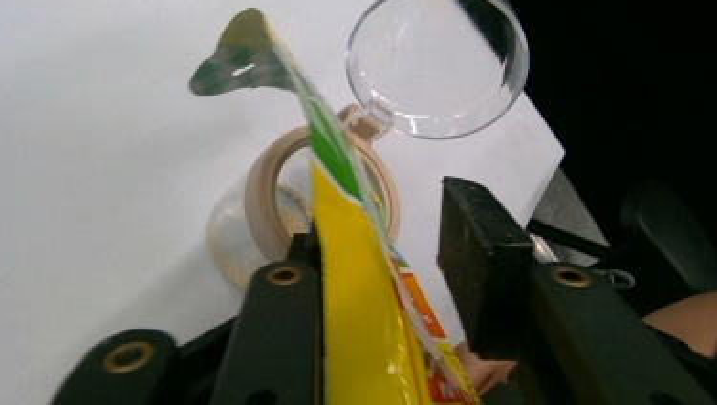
Input: what depth is the point at (534,117) at
Tell me briefly.
Output: Estimated at 48.4cm.
Input: what depth is the point at (473,329) at
Tell me briefly.
Output: Estimated at 8.5cm.
Input: what depth is the point at (73,41) at
Tell me briefly.
Output: Estimated at 24.4cm.
Input: what depth is the point at (104,163) at
Tell me briefly.
Output: Estimated at 23.6cm.
Input: what depth is the point at (607,354) at
Tell me briefly.
Output: Estimated at 5.7cm.
